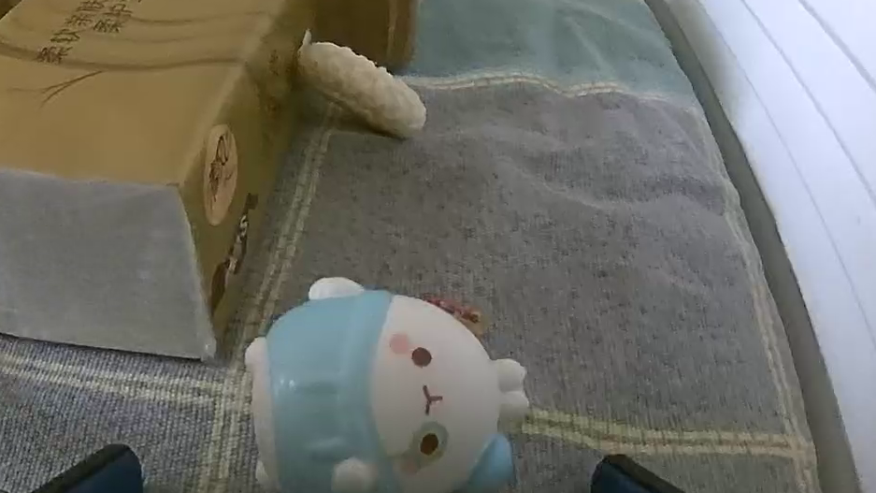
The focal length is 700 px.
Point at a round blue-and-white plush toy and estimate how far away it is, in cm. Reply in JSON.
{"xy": [384, 409], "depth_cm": 12.2}
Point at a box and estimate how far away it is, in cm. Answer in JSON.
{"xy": [73, 190], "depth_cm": 13.9}
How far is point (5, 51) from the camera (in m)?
0.17
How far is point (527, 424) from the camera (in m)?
0.17
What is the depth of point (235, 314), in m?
0.19
